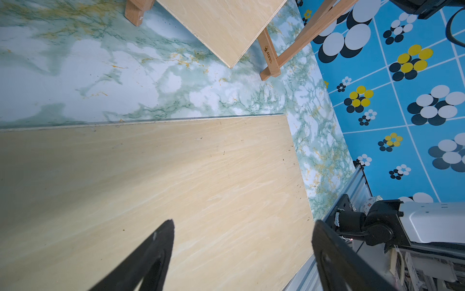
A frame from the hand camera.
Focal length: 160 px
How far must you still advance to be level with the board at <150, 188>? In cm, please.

9.2 cm

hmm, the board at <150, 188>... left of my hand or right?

Left

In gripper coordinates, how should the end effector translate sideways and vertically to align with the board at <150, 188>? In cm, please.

11.3 cm left / 5.8 cm down

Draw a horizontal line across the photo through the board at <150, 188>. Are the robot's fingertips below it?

Yes

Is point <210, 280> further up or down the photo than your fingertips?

Down

